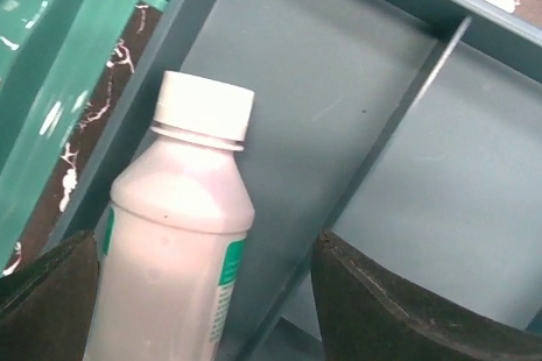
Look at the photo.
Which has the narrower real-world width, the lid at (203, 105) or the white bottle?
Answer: lid
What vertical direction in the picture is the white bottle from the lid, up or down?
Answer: down
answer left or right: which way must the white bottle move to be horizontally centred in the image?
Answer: right
